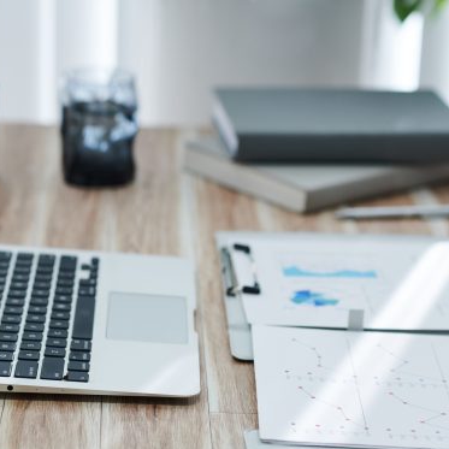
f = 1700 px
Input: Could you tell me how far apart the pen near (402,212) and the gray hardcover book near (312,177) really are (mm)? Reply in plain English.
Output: The estimated distance from the gray hardcover book near (312,177) to the pen near (402,212) is 103 millimetres.
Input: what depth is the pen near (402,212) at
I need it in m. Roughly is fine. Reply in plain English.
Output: Looking through the camera, the pen near (402,212) is about 1.81 metres away.
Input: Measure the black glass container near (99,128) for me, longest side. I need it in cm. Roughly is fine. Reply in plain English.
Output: The longest visible dimension of the black glass container near (99,128) is 13 centimetres.
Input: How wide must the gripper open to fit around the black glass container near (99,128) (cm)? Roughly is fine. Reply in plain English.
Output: Side to side, the width of the black glass container near (99,128) is about 8 centimetres.
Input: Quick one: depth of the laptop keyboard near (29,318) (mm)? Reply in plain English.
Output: In this image, the depth of the laptop keyboard near (29,318) is roughly 1507 millimetres.
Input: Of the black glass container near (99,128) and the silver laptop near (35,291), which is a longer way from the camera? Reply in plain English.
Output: Of the black glass container near (99,128) and the silver laptop near (35,291), the one farther from the camera is the black glass container.
